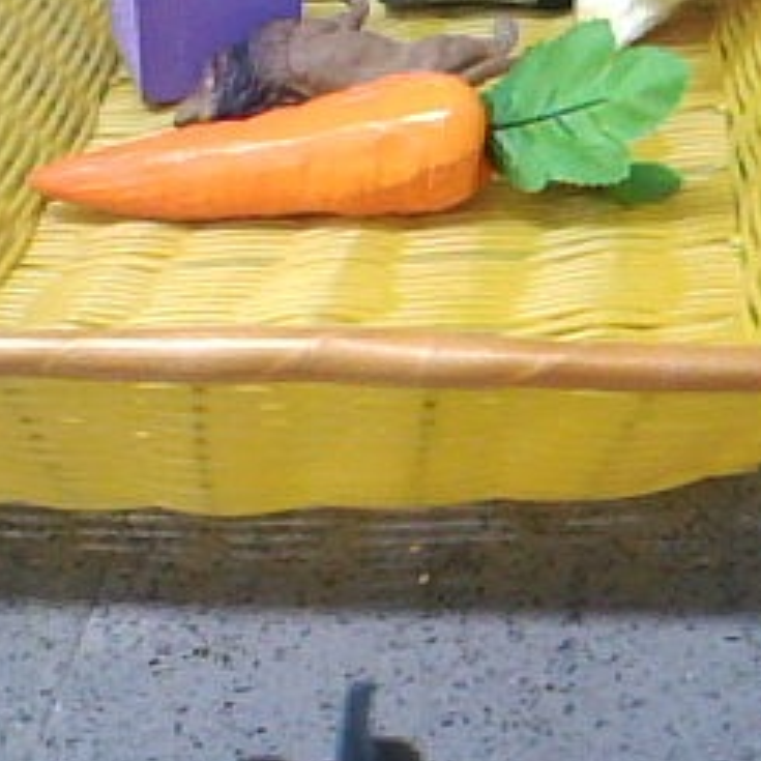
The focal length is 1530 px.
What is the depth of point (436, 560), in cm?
35.3
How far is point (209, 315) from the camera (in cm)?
43.2
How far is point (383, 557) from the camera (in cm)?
35.5
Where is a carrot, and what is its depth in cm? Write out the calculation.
Position in the image: (396, 144)
Endpoints: (68, 156), (484, 140)
Size in pixels = sqrt((484 - 68)^2 + (156 - 140)^2) = 416 px
Real size: about 13.0 cm
Depth = focal length * real size / size in pixels = 1530 * 13.0 / 416 = 47.8 cm
